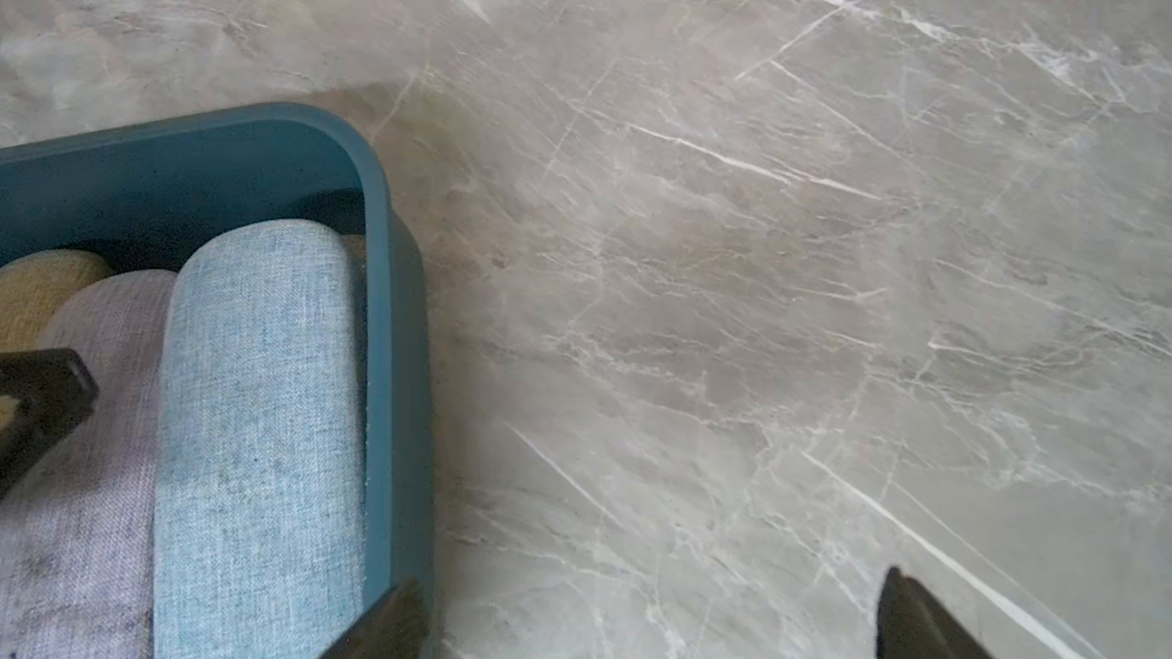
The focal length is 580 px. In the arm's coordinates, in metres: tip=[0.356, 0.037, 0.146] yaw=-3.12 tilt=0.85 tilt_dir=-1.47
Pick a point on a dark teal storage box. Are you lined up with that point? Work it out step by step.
Dark teal storage box: at (132, 195)
Spot straight below the gripper: (671, 574)
Offset right in the picture ≈ -0.221 m
Offset up in the picture ≈ 0.134 m
Picture right, in the arm's axes = (cos(yaw), sin(yaw)) = (cos(-3.12), sin(-3.12)) = (-1.000, -0.022)
Picture up, in the arm's axes = (-sin(yaw), cos(yaw)) = (0.022, -1.000)
Move = offset right · picture right + offset up · picture up = -0.221 · (-1.000, -0.022) + 0.134 · (0.022, -1.000) = (0.224, -0.129) m
New position = tip + move = (0.356, 0.037) + (0.224, -0.129) = (0.580, -0.092) m
Length of the move = √(0.224² + (-0.129)²) = 0.258 m
Lined up (within 0.02 m)? 0.258 ≥ 0.02, so no
